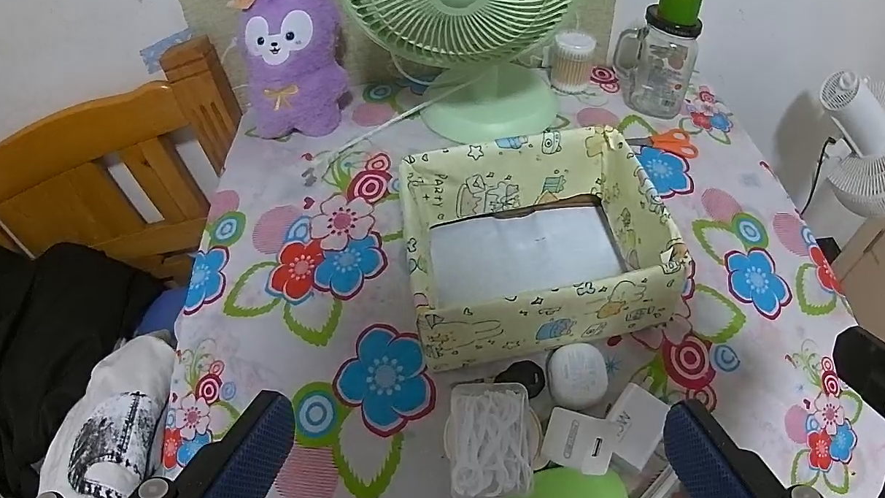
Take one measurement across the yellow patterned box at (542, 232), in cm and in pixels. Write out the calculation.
Real size ≈ 17.4 cm
Edge pixels: (525, 136), (563, 344)
Size in pixels = sqrt((563 - 525)^2 + (344 - 136)^2) = 211 px
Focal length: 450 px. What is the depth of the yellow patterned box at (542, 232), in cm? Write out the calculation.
Distance from the camera = focal length * real size / size in pixels = 450 * 17.4 / 211 = 37.1 cm
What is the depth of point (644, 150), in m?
0.500
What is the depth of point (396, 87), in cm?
58.3
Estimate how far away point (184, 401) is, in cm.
33.3
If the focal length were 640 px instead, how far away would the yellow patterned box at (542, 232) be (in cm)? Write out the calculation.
Distance from the camera = focal length * real size / size in pixels = 640 * 17.4 / 211 = 52.8 cm
